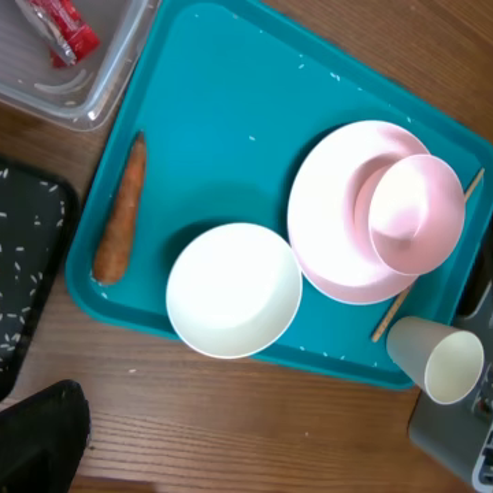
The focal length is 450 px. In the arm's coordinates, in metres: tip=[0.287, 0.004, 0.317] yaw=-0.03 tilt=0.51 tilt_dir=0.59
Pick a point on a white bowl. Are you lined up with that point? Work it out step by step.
White bowl: at (234, 288)
Going straight down, the gripper lands at: (146, 228)
Error right in the image ~ 0.074 m
Error up in the image ~ -0.056 m
Image right, in the arm's axes = (cos(yaw), sin(yaw)) = (cos(-0.03), sin(-0.03)) = (1.000, -0.030)
Image up, in the arm's axes = (-sin(yaw), cos(yaw)) = (0.030, 1.000)
Move = error right * image right + error up * image up = 0.074 * (1.000, -0.030) + (-0.056) * (0.030, 1.000) = (0.072, -0.058) m
New position = tip + move = (0.287, 0.004) + (0.072, -0.058) = (0.359, -0.054) m
Distance to move = sqrt(0.072**2 + (-0.058)**2) = 0.092 m
Lined up (within 0.02 m)? 0.092 >= 0.02, so no
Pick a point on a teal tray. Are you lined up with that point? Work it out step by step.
Teal tray: at (243, 89)
Going straight down, the gripper lands at: (146, 228)
Error right in the image ~ 0.087 m
Error up in the image ~ 0.122 m
Image right, in the arm's axes = (cos(yaw), sin(yaw)) = (cos(-0.03), sin(-0.03)) = (1.000, -0.030)
Image up, in the arm's axes = (-sin(yaw), cos(yaw)) = (0.030, 1.000)
Move = error right * image right + error up * image up = 0.087 * (1.000, -0.030) + 0.122 * (0.030, 1.000) = (0.091, 0.119) m
New position = tip + move = (0.287, 0.004) + (0.091, 0.119) = (0.378, 0.123) m
Distance to move = sqrt(0.091**2 + 0.119**2) = 0.150 m
Lined up (within 0.02 m)? 0.150 >= 0.02, so no
